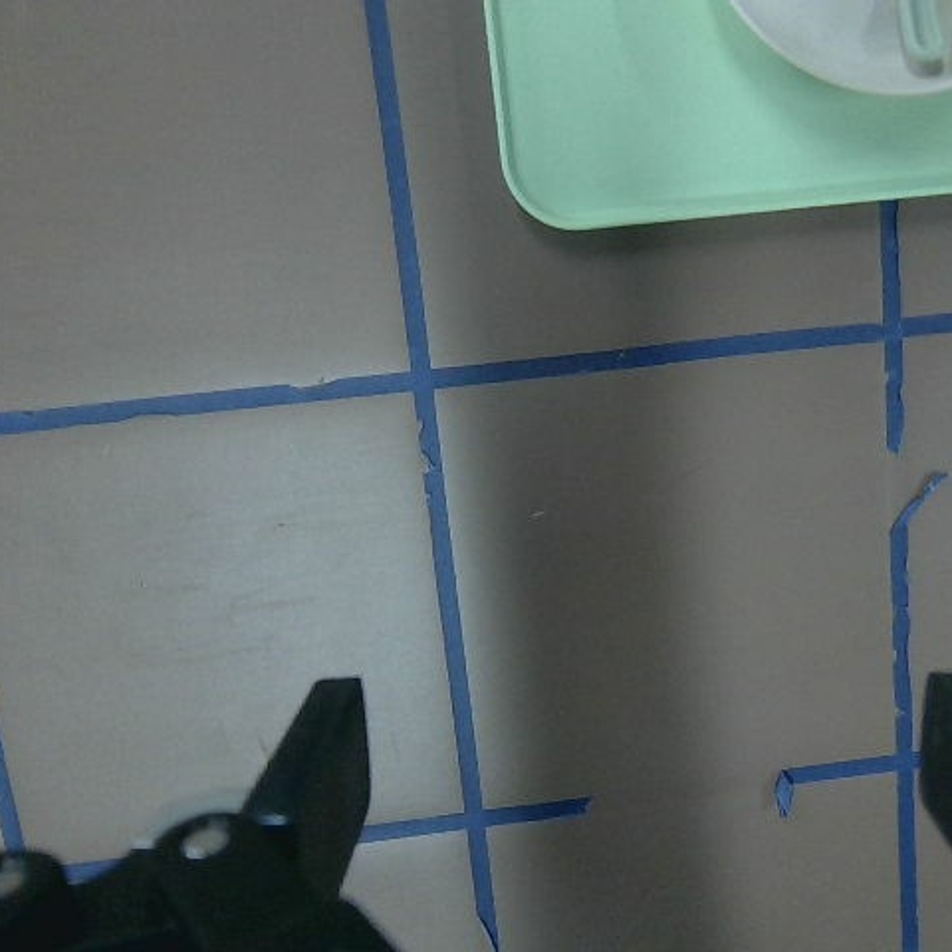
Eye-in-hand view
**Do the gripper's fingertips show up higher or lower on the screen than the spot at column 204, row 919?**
In the picture, the gripper's fingertips appear higher than the spot at column 204, row 919.

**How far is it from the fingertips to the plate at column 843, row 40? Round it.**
The distance from the fingertips to the plate at column 843, row 40 is 39 centimeters.

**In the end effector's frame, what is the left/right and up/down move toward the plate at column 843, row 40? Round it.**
The sideways and vertical offset from the gripper's axis to the plate at column 843, row 40 is 11 centimeters right and 18 centimeters up.

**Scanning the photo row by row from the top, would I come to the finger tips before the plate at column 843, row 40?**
No.

